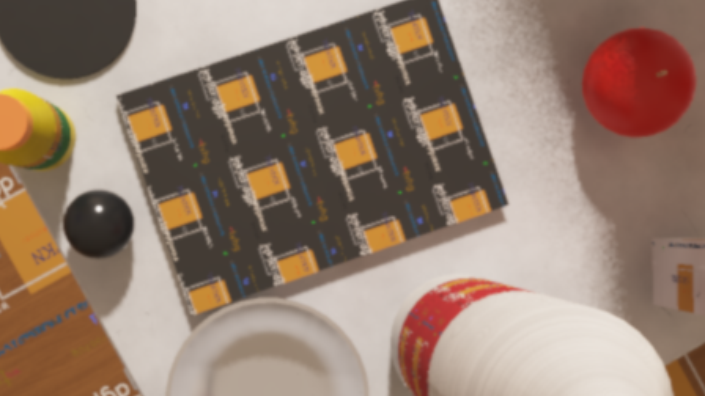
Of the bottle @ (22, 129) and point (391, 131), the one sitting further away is point (391, 131).
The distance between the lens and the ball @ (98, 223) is 22 inches.
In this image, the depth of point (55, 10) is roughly 23 inches.
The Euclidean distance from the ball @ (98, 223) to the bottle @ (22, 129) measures 3 inches.
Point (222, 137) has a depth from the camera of 23 inches.
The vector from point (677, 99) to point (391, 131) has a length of 7 inches.
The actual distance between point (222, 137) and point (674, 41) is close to 11 inches.
